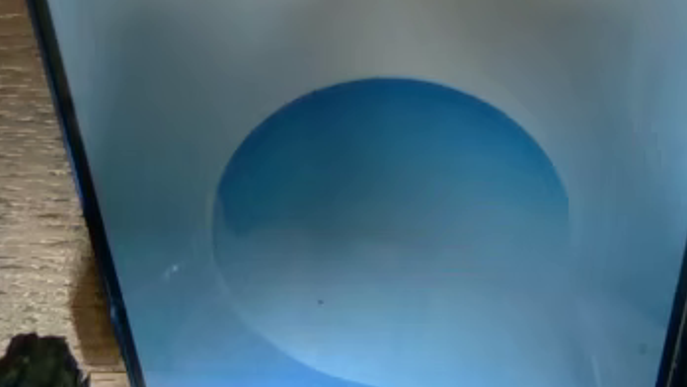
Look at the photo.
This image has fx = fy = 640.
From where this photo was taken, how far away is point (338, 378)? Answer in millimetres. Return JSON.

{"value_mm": 94}

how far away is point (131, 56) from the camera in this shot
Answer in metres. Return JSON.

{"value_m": 0.074}

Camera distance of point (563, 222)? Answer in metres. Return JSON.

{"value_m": 0.080}

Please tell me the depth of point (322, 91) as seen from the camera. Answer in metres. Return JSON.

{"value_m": 0.074}

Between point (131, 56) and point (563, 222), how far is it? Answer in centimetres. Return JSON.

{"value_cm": 5.6}

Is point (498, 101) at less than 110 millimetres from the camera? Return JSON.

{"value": true}

